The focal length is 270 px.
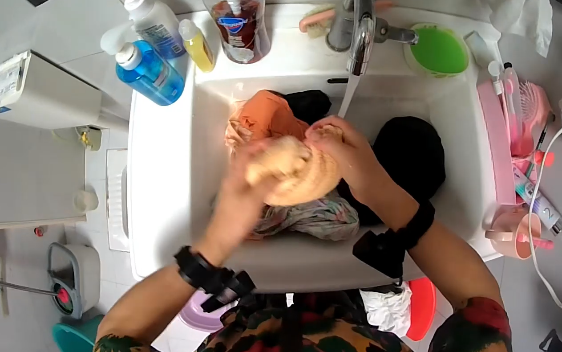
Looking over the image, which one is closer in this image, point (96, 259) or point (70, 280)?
point (70, 280)

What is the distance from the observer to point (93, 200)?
49.52 inches

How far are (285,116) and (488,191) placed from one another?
0.43 m

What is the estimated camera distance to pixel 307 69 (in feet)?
1.51

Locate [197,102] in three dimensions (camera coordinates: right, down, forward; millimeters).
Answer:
(-149, -129, 458)

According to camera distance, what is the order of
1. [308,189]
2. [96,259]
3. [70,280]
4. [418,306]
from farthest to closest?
1. [96,259]
2. [70,280]
3. [418,306]
4. [308,189]

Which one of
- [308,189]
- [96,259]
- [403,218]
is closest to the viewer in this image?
[403,218]

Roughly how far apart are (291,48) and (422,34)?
258 mm

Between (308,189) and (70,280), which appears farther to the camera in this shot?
(70,280)

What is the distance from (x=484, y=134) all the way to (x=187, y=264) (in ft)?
1.81

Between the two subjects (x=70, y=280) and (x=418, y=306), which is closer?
(x=418, y=306)

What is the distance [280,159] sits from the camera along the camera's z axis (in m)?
0.32

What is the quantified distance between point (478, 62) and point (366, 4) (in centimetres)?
36.7

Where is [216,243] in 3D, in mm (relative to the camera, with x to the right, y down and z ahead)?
(-71, 75, 291)

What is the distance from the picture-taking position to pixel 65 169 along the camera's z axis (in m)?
1.22

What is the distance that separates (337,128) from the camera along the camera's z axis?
0.32 metres

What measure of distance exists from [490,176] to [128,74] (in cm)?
65.8

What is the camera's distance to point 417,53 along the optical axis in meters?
0.43

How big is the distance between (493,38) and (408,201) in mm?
492

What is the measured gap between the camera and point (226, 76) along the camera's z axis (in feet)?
1.47

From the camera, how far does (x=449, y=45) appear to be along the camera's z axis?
0.42 m

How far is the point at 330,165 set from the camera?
12.57 inches

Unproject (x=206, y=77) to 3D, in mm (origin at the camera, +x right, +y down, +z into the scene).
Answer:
(-132, -173, 449)
